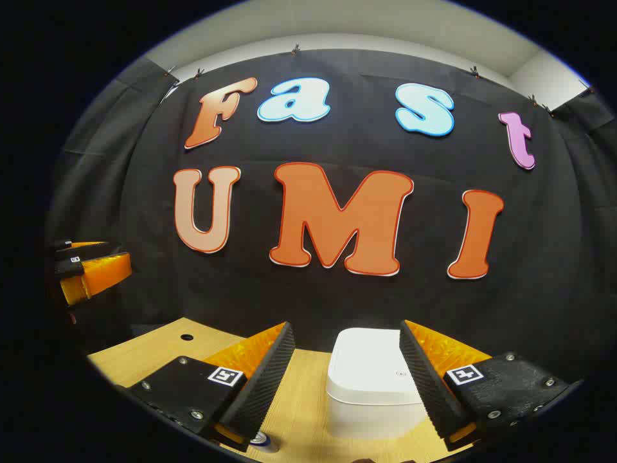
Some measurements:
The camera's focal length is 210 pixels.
point x=172, y=196 or point x=477, y=130 farther away: Point x=172, y=196.
depth order point x=220, y=127 vs point x=187, y=261 - farther: Point x=187, y=261.
camera depth of point x=182, y=319: 68.1 cm.
direct distance point x=477, y=130–point x=261, y=127: 64.5 cm.
est. distance point x=182, y=319 to point x=187, y=261: 32.4 cm.
